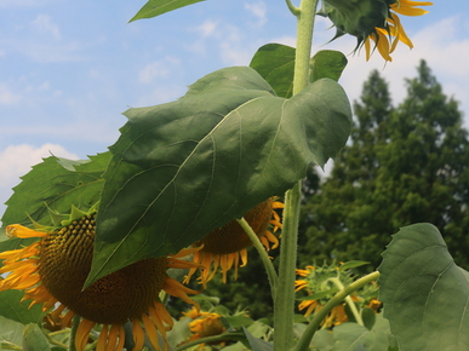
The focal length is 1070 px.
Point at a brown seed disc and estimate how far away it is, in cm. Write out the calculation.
Position in the image: (107, 289)
Endpoints: (39, 249), (153, 303)
Size in pixels = sqrt((153 - 39)^2 + (303 - 249)^2) = 126 px
Actual size: about 11.7 cm
Depth = focal length * actual size / size in pixels = 1070 * 11.7 / 126 = 99.4 cm
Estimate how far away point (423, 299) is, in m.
0.923
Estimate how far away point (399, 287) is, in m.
0.920
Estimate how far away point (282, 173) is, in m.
0.861
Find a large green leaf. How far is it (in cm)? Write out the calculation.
Position in the image: (211, 160)
Endpoints: (97, 228), (339, 87)
Size in pixels = sqrt((339 - 97)^2 + (228 - 87)^2) = 280 px
Actual size: about 22.6 cm
Depth = focal length * actual size / size in pixels = 1070 * 22.6 / 280 = 86.4 cm
